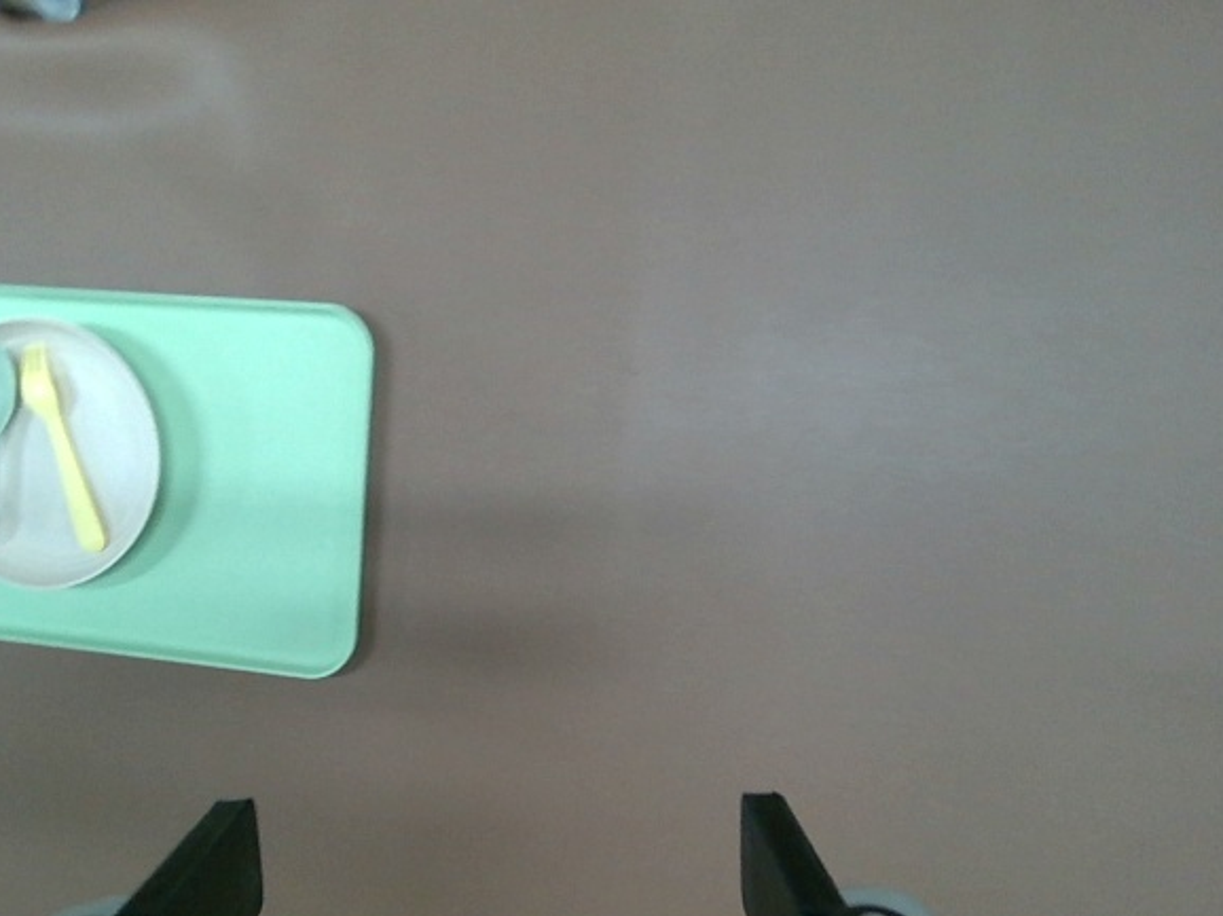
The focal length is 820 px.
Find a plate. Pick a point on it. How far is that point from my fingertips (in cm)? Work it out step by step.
Where the fingertips would meet: at (501, 809), depth ≈ 16.4 cm
Plate: at (34, 551), depth ≈ 60.5 cm
Forward = object depth − fingertip depth = 60.5 − 16.4 = 44.1 cm
Right of the fingertips ≈ -37.7 cm
Down from the fingertips ≈ -3.0 cm
Straight-line distance = √(forward² + right² + down²) = √(44.1² + (-37.7)² + (-3.0)²) = 58.1 cm
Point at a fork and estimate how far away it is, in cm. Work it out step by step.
Location: (39, 396)
Opposite edges: (25, 349), (91, 550)
Apparent size = √((91 − 25)² + (550 − 349)²) = 212 px
Actual size ≈ 15.4 cm
Depth = focal length × actual size ÷ apparent size = 820 × 15.4 ÷ 212 = 59.6 cm
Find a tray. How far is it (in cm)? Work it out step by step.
Location: (242, 572)
Opposite edges: (114, 652), (136, 295)
Apparent size = √((136 − 114)² + (652 − 295)²) = 358 px
Actual size ≈ 26.6 cm
Depth = focal length × actual size ÷ apparent size = 820 × 26.6 ÷ 358 = 60.9 cm
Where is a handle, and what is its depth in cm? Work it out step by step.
Location: (87, 523)
Opposite edges: (49, 420), (97, 551)
Apparent size = √((97 − 49)² + (551 − 420)²) = 140 px
Actual size ≈ 10.3 cm
Depth = focal length × actual size ÷ apparent size = 820 × 10.3 ÷ 140 = 60.3 cm
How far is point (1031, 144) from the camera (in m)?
0.500
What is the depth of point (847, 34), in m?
0.512
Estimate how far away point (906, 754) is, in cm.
53.7
